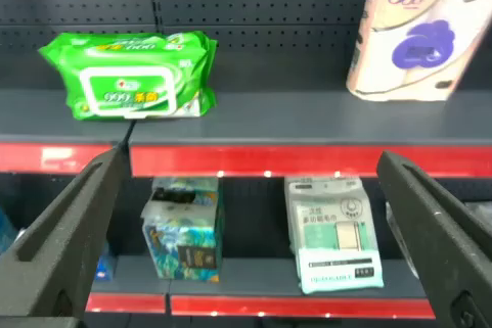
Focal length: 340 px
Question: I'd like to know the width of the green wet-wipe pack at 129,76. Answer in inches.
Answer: 4.4 in

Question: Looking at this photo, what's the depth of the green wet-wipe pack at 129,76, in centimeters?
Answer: 42.8 cm

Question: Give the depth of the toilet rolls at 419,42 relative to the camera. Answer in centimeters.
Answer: 44.4 cm

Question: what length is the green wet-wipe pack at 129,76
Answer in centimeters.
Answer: 19.3 cm

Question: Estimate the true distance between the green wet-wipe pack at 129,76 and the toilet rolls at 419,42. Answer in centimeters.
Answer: 38.3 cm

